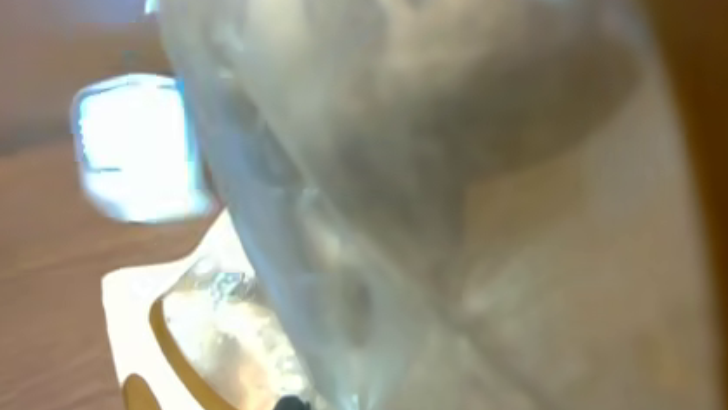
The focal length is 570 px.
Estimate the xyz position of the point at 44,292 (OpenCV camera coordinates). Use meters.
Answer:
(-0.329, 0.090, 0.565)

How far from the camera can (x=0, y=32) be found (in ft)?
1.741

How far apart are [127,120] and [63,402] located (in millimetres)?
270

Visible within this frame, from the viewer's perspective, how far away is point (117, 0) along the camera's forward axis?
0.512 metres

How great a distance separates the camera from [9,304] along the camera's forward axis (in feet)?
1.861

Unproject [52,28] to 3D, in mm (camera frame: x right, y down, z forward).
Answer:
(-298, -169, 532)

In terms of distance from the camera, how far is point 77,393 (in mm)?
508

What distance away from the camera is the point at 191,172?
531 mm

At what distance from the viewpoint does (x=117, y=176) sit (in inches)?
20.84

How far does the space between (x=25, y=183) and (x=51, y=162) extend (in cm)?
3.8

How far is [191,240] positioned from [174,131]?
10.9cm

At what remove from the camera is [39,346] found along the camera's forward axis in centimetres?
53.8

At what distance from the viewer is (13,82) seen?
1.936 ft

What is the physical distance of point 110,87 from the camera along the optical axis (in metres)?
0.547

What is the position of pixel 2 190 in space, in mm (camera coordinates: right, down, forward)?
(-421, -17, 640)
